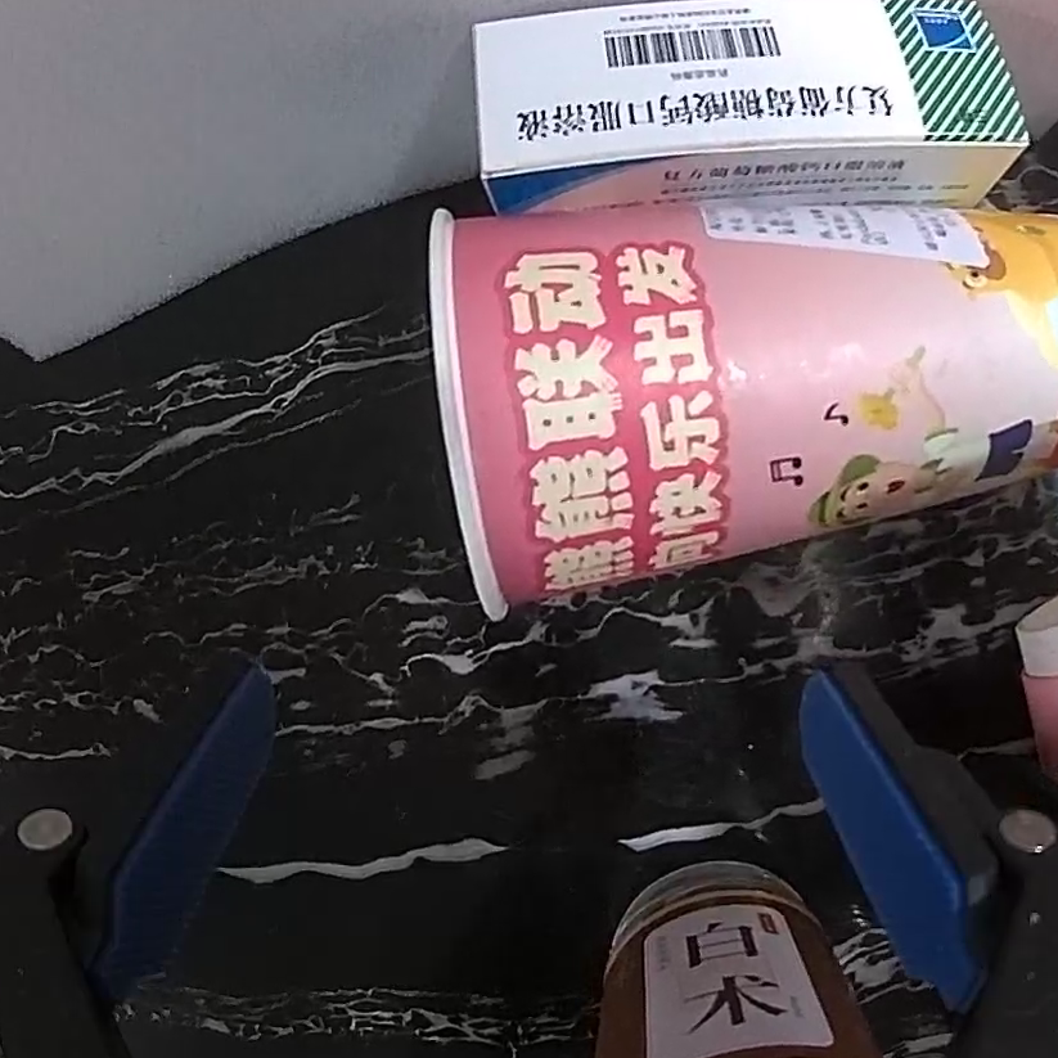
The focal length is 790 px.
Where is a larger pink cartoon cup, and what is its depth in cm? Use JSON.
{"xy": [665, 388], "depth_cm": 13.6}
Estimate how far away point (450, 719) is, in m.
0.21
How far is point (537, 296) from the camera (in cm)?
13.8
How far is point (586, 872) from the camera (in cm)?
20.2
